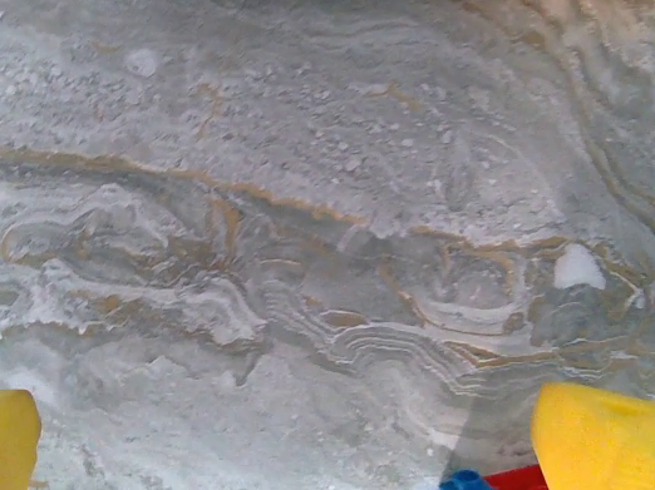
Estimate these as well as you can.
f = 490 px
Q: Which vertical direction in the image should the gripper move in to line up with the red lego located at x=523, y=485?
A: Down.
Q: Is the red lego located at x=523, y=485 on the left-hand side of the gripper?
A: No.
